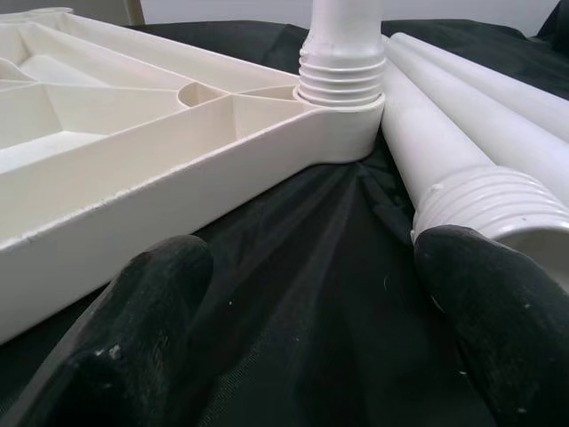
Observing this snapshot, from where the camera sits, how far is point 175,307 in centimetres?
7.2

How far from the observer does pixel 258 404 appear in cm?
10.8

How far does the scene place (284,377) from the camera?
0.377ft

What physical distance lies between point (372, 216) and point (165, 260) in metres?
0.138

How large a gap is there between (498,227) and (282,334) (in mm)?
78

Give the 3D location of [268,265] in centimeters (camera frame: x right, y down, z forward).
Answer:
(-0.7, 2.5, 15.9)

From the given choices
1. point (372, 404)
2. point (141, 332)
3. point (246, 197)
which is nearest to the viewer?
point (141, 332)

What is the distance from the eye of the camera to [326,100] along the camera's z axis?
20.7 centimetres

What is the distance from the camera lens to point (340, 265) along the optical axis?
0.159 m

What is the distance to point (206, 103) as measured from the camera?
0.209 metres

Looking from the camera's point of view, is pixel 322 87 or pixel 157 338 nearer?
pixel 157 338

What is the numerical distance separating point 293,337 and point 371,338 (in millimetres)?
27

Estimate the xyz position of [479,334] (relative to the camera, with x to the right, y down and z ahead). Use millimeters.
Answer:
(39, 25, 71)

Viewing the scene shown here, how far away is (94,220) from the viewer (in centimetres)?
12.1

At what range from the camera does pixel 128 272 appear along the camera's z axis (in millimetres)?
72

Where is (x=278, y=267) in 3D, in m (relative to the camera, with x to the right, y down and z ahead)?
(-0.003, 0.026, 0.158)

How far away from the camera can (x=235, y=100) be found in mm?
225

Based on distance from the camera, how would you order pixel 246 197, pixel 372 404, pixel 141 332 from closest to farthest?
pixel 141 332
pixel 372 404
pixel 246 197

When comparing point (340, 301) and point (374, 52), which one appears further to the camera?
point (374, 52)

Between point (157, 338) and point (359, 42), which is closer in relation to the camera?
point (157, 338)

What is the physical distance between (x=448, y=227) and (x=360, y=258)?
0.223ft

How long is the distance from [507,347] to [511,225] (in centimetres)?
5.0

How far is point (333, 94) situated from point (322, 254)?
0.094 meters
